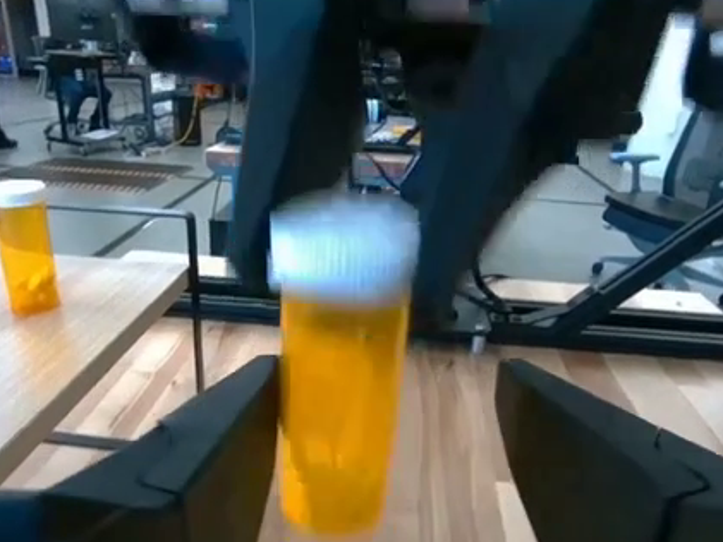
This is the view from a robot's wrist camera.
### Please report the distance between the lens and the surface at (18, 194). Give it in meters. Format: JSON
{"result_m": 0.26}

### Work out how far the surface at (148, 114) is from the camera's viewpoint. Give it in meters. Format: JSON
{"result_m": 4.91}

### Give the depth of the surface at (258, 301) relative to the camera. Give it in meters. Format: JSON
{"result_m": 0.60}

